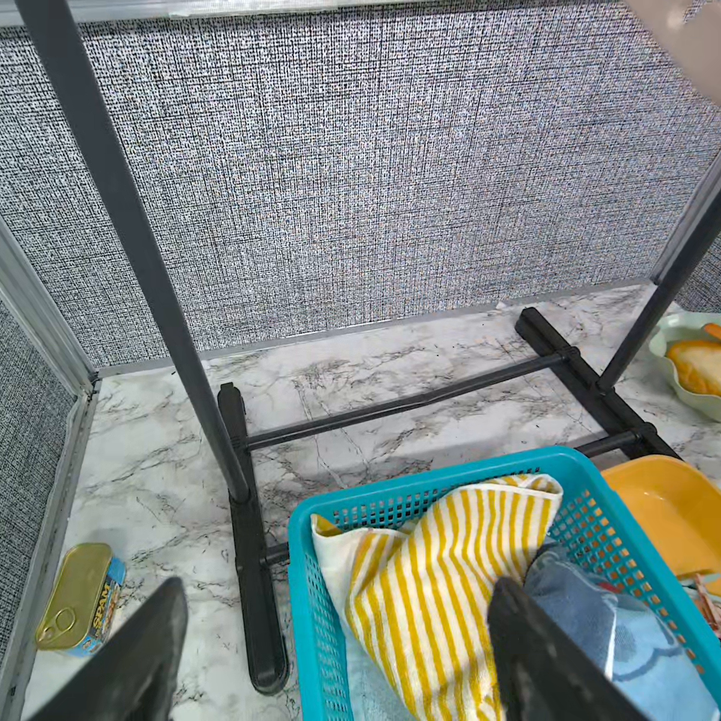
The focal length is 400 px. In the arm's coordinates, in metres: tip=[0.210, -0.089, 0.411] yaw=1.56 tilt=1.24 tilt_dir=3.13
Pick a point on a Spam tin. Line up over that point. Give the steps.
Spam tin: pixel (80, 599)
Spot straight below the gripper: below the picture
Offset right in the picture ≈ -0.259 m
Offset up in the picture ≈ 0.096 m
Picture right, in the arm's axes = (cos(yaw), sin(yaw)) = (cos(1.56), sin(1.56)) = (0.011, 1.000)
Picture up, in the arm's axes = (-sin(yaw), cos(yaw)) = (-1.000, 0.011)
Move = offset right · picture right + offset up · picture up = -0.259 · (0.011, 1.000) + 0.096 · (-1.000, 0.011) = (-0.099, -0.258) m
New position = tip + move = (0.210, -0.089) + (-0.099, -0.258) = (0.111, -0.347) m
Length of the move = √((-0.099)² + (-0.258)²) = 0.276 m
Lined up already (within 0.02 m)? 0.276 ≥ 0.02, so no
